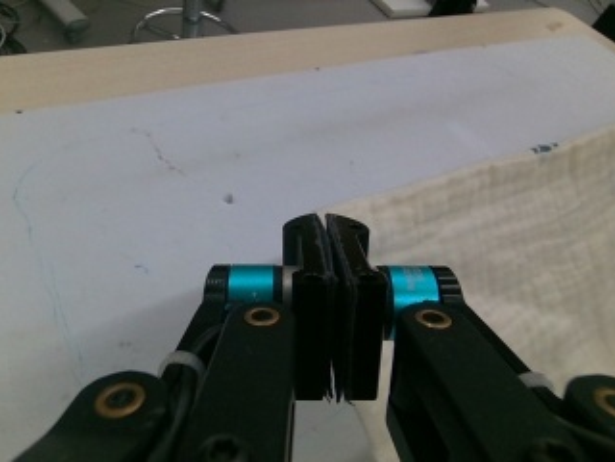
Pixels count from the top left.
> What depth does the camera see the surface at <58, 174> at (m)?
0.196 m
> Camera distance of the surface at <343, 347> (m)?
0.084 m
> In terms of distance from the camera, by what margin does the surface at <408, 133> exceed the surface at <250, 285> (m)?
0.211 m
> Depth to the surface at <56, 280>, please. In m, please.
0.165 m
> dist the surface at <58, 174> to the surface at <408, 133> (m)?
0.219 m
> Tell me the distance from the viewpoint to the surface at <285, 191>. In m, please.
0.230 m
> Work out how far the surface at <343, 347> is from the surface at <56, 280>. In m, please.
0.137 m
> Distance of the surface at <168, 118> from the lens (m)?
0.239 m
